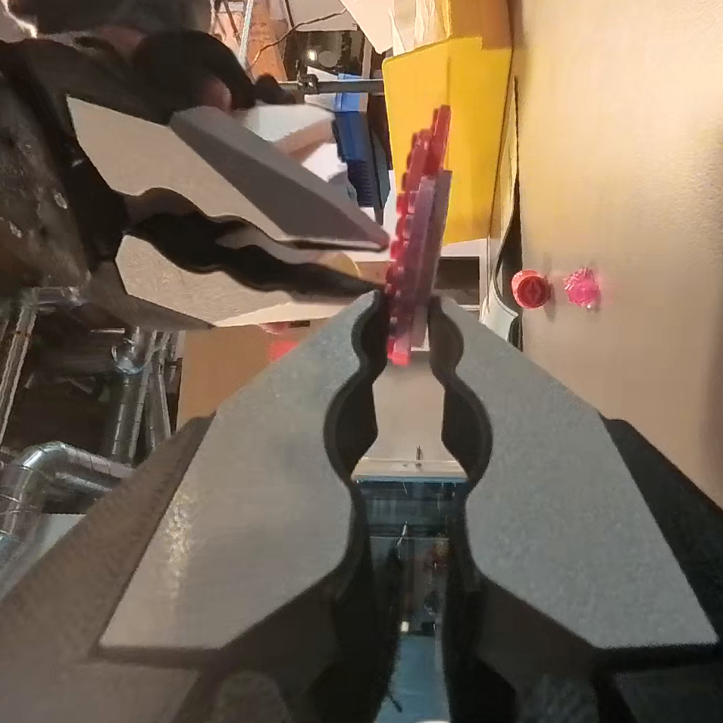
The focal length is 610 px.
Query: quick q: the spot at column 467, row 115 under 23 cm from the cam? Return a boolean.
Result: False
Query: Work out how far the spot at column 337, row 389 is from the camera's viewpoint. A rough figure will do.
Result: Depth: 10 cm.
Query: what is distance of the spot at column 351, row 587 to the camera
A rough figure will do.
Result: The spot at column 351, row 587 sits about 7 cm away.
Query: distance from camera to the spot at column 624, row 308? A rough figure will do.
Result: 16 cm from the camera.
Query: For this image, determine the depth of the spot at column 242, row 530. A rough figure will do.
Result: It's roughly 8 cm from the lens.
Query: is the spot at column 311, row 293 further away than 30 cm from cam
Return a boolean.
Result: False
